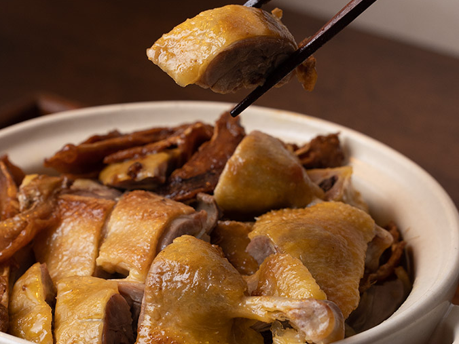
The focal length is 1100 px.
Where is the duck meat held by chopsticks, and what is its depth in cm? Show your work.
Pixel: (228, 50)
Edges: (147, 51), (311, 57)
Size in the image = √((311 - 147)² + (57 - 51)²) = 164 px
True size ≈ 6.2 cm
Depth = focal length × true size / size in the image = 1100 × 6.2 / 164 = 41.6 cm
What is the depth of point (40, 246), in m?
0.482
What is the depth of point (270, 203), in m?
0.488
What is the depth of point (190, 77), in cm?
41.1
